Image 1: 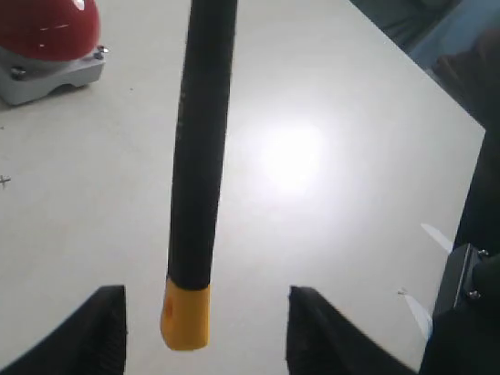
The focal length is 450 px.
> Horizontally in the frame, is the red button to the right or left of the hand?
Left
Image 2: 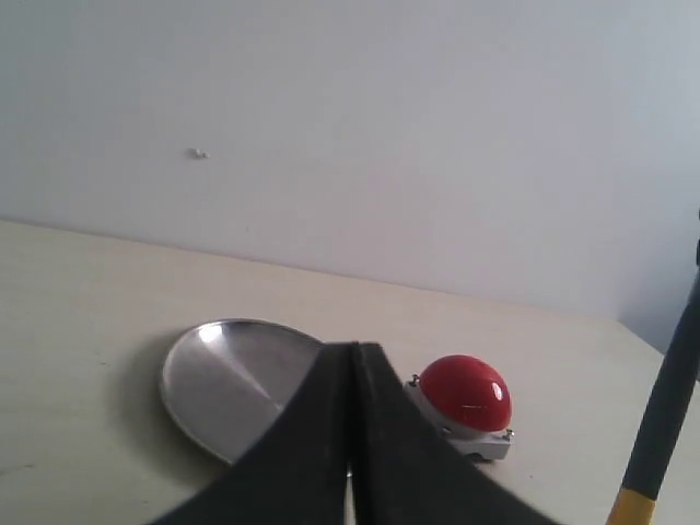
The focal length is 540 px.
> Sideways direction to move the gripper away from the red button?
Left
